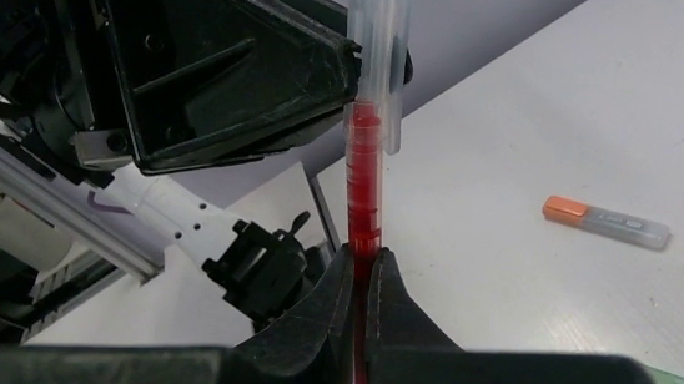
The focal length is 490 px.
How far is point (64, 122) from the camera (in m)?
0.23
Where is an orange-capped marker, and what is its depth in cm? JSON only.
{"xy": [614, 225], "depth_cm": 45.4}
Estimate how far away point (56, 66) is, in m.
0.21
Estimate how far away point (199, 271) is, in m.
0.73
